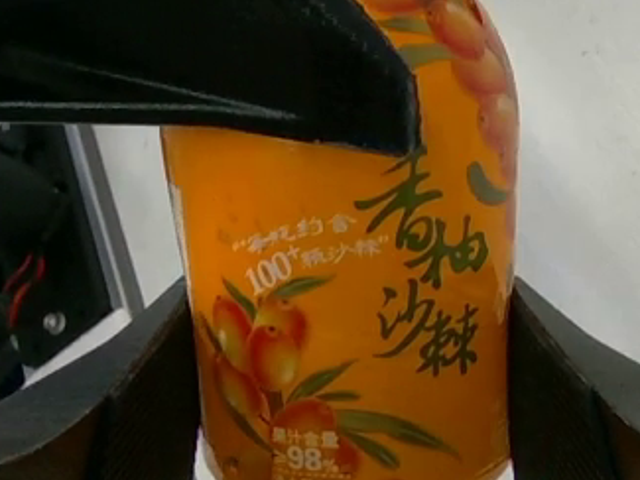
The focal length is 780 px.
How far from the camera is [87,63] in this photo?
4.50 inches

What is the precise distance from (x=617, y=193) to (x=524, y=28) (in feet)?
0.348

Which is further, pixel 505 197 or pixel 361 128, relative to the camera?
pixel 505 197

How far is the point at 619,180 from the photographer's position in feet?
1.142

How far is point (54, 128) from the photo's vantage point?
0.544m

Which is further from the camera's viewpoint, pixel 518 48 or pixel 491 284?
pixel 518 48

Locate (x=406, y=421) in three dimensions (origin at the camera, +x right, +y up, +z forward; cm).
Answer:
(1.3, -2.7, 11.6)

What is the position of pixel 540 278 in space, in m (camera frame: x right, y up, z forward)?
(0.102, -0.018, 0.355)

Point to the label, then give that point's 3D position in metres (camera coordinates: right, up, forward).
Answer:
(349, 288), at (0.004, -0.007, 0.112)

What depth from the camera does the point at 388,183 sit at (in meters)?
0.110

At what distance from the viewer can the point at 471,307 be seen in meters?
0.118

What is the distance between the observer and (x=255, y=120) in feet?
0.346

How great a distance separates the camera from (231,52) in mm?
101

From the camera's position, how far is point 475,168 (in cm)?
11.5

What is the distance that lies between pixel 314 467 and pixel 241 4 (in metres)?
0.068

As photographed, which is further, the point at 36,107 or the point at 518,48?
the point at 518,48

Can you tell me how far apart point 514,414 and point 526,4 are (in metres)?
0.360

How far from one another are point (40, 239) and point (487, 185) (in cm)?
45.4
